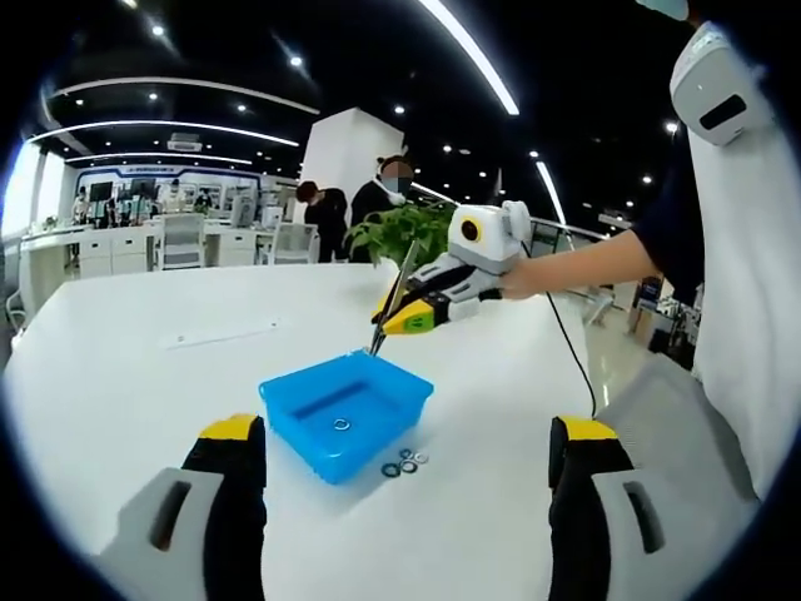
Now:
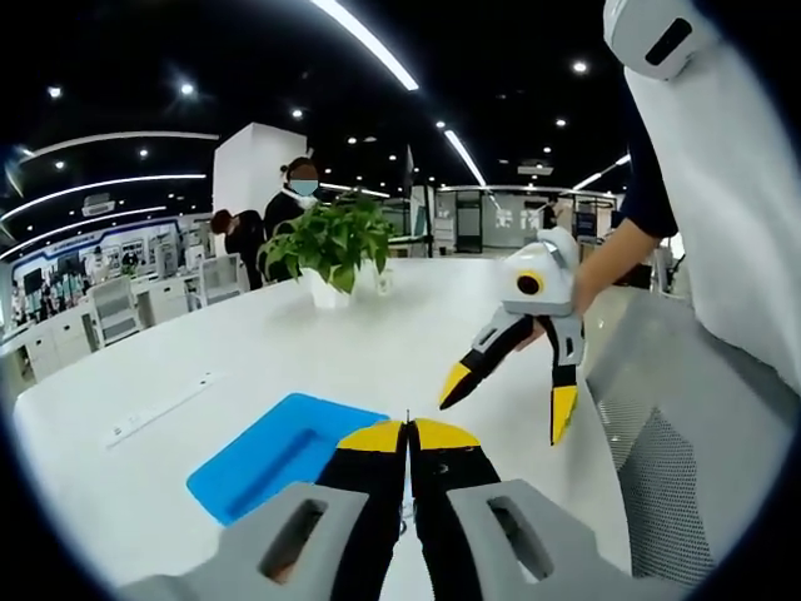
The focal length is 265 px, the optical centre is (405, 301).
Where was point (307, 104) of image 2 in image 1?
[410, 103]
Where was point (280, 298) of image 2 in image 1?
[355, 277]
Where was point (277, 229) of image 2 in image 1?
[367, 217]
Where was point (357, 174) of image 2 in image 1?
[445, 182]
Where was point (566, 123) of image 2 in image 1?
[651, 181]
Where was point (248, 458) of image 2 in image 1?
[311, 386]
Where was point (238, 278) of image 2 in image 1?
[310, 247]
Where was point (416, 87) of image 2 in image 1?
[517, 113]
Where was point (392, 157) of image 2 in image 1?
[482, 173]
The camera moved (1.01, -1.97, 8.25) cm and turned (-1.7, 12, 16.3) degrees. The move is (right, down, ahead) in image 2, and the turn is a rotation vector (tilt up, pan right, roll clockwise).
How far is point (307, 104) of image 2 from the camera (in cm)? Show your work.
Same point in image 1: (410, 103)
Lens distortion: too large to triangulate
Depth ≈ 256.9 cm
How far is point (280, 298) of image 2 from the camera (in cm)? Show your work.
Same point in image 1: (355, 277)
Lens distortion: too large to triangulate
Depth ≈ 92.0 cm
